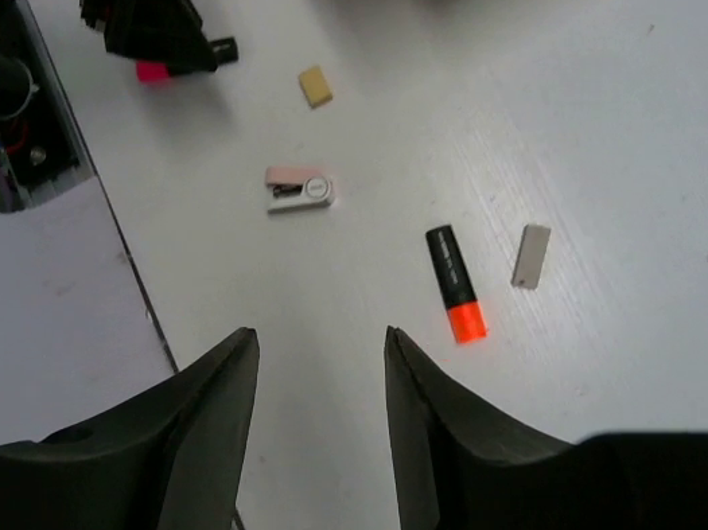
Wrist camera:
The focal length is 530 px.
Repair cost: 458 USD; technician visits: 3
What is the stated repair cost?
458 USD
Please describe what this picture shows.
The picture shows a pale tabletop holding a small stapler, highlighter-style markers and small rectangular blocks, with dark gripper fingers visible at the bottom edge.
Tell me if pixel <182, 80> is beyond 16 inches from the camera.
Yes
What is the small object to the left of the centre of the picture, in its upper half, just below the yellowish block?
It is a small pink and white stapler.
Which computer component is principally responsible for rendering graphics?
The graphics processing unit (GPU)
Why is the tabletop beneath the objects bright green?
The tabletop is not bright green; it is a pale whitish grey.
